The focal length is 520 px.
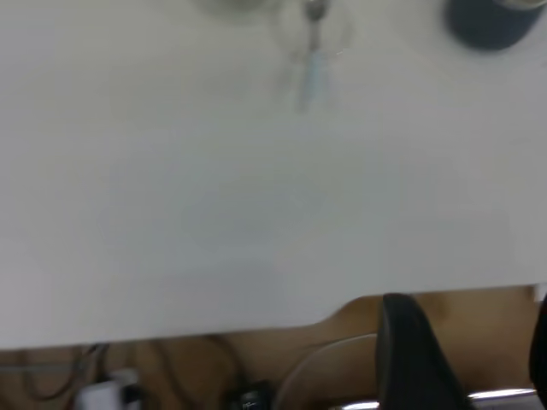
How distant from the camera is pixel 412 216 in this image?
1.726 ft

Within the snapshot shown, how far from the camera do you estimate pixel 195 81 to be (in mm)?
544

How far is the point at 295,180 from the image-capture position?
52.7cm

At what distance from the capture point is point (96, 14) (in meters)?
0.552

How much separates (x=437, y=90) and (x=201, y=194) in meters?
0.271

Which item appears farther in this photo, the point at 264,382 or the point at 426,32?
the point at 264,382

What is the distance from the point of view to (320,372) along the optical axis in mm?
1136

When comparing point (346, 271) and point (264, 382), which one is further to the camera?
point (264, 382)

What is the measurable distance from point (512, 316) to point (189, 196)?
35.94 inches

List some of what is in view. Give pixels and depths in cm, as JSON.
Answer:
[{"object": "spoon", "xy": [313, 68], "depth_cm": 55.4}]

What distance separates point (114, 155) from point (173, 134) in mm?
61

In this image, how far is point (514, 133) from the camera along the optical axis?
1.811 feet

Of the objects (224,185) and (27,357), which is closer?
(224,185)

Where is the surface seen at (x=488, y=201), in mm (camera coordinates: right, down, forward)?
(212, -10, 534)

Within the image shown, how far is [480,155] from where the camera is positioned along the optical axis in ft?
1.786

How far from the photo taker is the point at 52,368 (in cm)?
112.5

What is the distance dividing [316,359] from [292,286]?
686 mm

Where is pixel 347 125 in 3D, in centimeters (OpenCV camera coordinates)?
(7.1, -8.8, 54.3)
